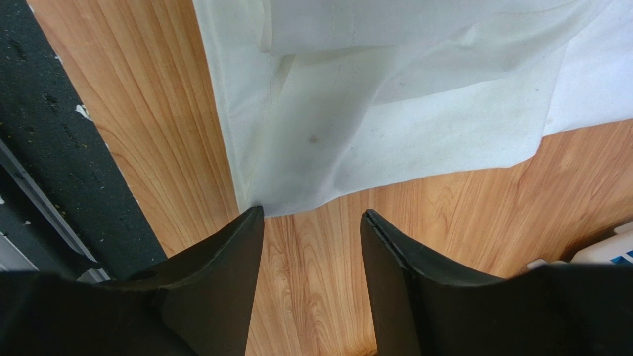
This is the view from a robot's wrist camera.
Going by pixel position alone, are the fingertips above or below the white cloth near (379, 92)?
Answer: Below.
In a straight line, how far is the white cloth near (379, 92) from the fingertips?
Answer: 0.062 m.
